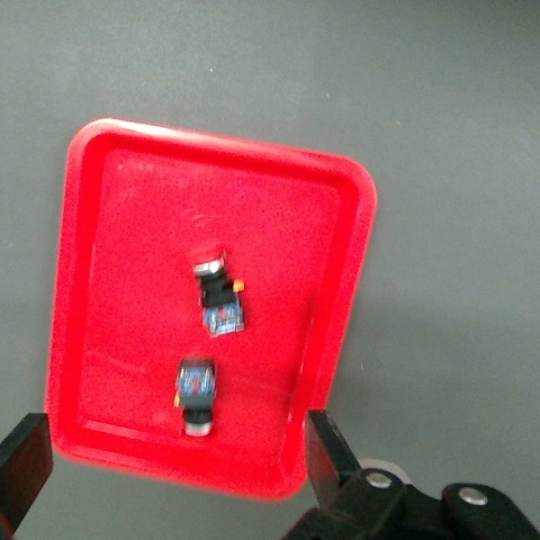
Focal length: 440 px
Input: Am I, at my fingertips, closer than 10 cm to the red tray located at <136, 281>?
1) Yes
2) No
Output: 2) No
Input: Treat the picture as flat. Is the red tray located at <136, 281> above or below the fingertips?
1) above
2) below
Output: 1) above
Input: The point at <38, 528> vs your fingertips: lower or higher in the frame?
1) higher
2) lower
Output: 2) lower
